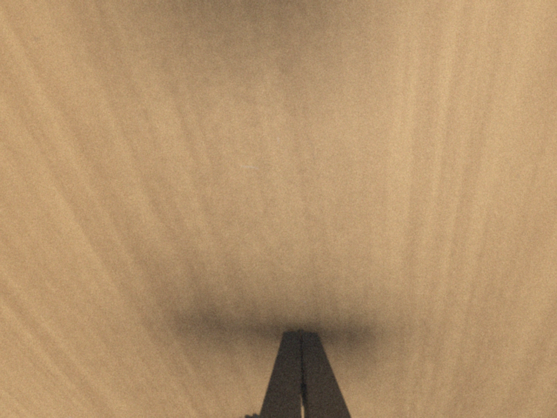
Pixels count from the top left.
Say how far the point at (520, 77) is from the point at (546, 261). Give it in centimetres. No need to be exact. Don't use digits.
seven centimetres
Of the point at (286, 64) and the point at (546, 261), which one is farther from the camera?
the point at (546, 261)
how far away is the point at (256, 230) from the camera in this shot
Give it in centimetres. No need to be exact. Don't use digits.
eleven centimetres
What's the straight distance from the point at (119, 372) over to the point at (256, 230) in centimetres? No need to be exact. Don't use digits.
thirteen centimetres
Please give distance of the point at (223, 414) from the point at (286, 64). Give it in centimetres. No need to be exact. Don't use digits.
twenty centimetres
